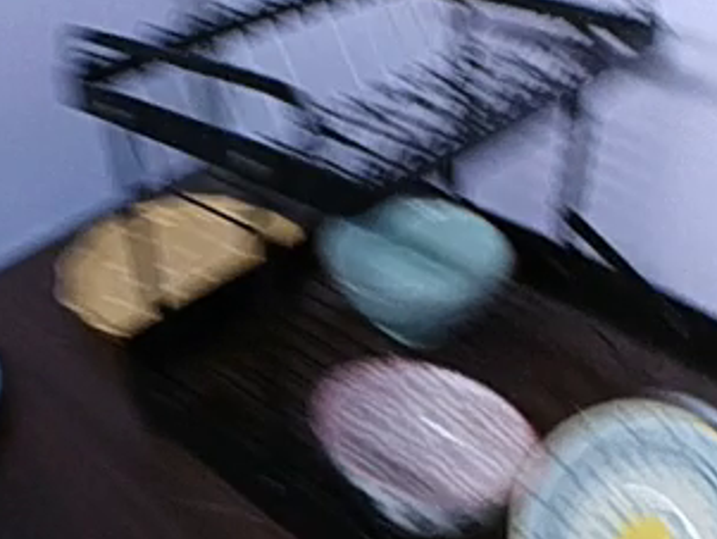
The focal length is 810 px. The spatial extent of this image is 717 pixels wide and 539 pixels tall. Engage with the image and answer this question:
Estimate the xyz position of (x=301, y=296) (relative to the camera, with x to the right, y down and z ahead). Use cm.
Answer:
(-4.2, 2.0, 59.9)

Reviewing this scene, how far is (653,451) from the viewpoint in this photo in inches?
15.34

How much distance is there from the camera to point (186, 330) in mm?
521

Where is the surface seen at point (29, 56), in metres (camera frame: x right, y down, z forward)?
(-0.305, -0.208, 0.705)

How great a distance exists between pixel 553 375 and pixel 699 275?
149mm

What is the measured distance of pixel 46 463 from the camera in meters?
0.502

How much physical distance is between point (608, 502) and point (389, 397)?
13.9 cm

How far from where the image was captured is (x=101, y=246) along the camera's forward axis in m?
0.709

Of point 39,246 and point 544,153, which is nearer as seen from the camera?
point 544,153

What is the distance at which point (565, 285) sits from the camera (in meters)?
0.587

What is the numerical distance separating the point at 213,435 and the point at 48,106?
44.2 cm

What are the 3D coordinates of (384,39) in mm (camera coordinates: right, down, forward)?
(26, -209, 718)

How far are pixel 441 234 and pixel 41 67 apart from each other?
0.426 metres

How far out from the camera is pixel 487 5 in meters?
0.516

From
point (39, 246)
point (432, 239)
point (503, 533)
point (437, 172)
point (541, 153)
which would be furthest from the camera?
point (39, 246)

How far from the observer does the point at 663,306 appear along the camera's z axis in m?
0.529

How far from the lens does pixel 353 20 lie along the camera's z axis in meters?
0.732

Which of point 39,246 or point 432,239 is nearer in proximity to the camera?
point 432,239

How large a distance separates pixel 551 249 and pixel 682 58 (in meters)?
0.170

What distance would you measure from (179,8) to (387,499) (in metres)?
0.615

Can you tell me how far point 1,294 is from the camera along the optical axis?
667 mm

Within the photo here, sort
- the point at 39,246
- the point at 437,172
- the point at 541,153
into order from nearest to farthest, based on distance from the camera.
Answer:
the point at 437,172 → the point at 541,153 → the point at 39,246

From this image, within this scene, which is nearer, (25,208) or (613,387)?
(613,387)
